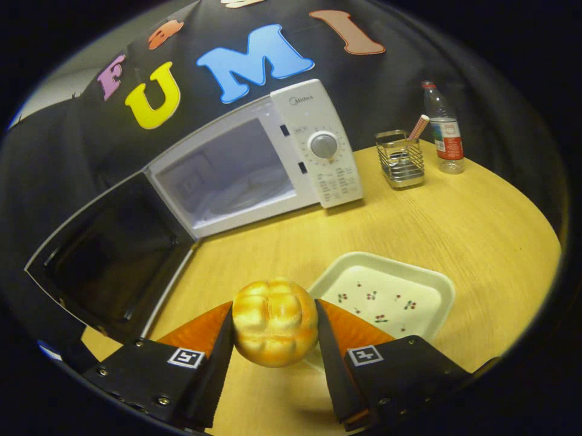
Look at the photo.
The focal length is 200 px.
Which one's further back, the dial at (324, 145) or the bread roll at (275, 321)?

the dial

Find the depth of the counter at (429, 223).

about 0.229 metres

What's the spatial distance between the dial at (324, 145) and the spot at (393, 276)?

about 0.211 metres

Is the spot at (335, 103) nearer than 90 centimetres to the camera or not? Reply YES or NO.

YES

